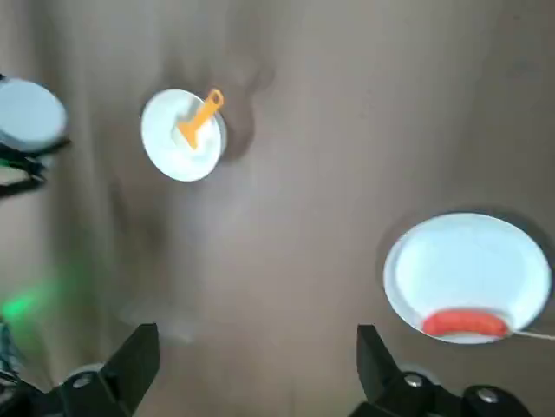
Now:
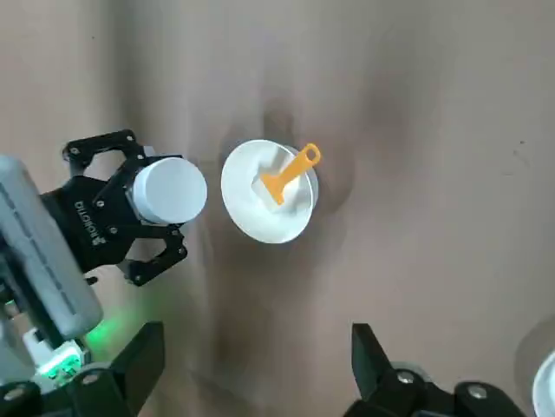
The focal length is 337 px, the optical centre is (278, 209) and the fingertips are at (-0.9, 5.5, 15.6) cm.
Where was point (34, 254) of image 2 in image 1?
out of view
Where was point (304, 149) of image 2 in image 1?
[210, 95]
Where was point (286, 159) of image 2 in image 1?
[198, 107]
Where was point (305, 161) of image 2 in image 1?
[212, 105]
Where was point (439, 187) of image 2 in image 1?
[316, 127]
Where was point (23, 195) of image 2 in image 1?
out of view
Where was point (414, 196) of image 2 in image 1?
[299, 136]
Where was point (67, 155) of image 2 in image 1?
out of view
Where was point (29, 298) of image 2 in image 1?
out of view
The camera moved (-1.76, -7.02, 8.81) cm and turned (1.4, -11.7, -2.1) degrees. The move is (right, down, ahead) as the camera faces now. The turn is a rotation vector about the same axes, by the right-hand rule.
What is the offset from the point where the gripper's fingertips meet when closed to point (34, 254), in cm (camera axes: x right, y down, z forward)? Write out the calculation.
Same point in image 1: out of view, so can't triangulate
Depth ≈ 20.8 cm
Right of the camera ≈ -15.3 cm
Down from the camera ≈ 2.8 cm
From the fingertips = (right, down, depth) - fingertips = (-15.3, 2.8, 20.8) - (-0.9, 5.5, 15.6) = (-14.4, -2.7, 5.2) cm
Is that point where the fingertips would close? no
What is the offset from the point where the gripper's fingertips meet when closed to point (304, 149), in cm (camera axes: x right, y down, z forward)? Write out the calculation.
Same point in image 1: (210, 95)
Lens distortion: small
With the camera's turn undone = (210, 95) rotated by (-1.4, 11.7, 2.1) degrees = (284, 105)
Shift in y = 105 - 149 = -44 px
Pixels from centre = 105 - 209 = -104 px
Depth = (focal length · move down - pixels from centre · move ahead) / shift = (337 · (-7.02) - (-104) · 8.81) / (-44) = (-2365.74 - (-916.24)) / (-44) = -1449.5 / (-44) = 32.9 cm
Right of the camera = (x - centre x) · depth / focal length = (304 - 278) · 32.9 / 337 = 2.5 cm
Down from the camera = (y - centre y) · depth / focal length = (149 - 209) · 32.9 / 337 = -5.9 cm
From the fingertips = (right, down, depth) - fingertips = (2.5, -5.9, 32.9) - (-0.9, 5.5, 15.6) = (3.4, -11.4, 17.3) cm
Is that point where the fingertips would close? no
